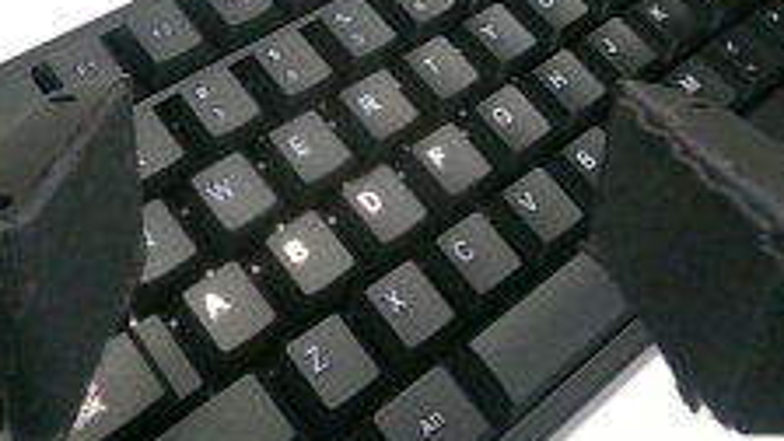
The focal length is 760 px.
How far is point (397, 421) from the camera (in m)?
0.135
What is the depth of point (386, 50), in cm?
17.2
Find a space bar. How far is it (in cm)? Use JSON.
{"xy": [551, 330], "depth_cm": 14.8}
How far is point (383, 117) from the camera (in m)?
0.162
